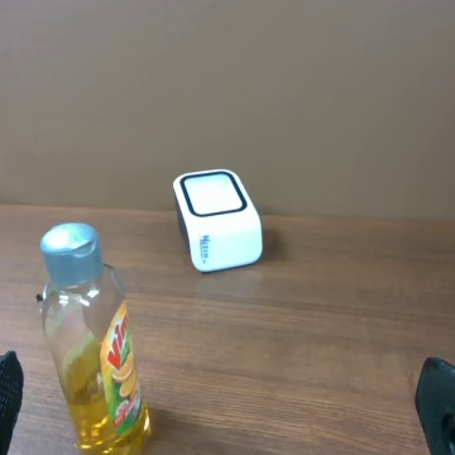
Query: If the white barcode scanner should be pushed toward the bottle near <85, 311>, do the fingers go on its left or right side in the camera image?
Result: right
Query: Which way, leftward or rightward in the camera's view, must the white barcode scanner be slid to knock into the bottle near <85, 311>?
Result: leftward
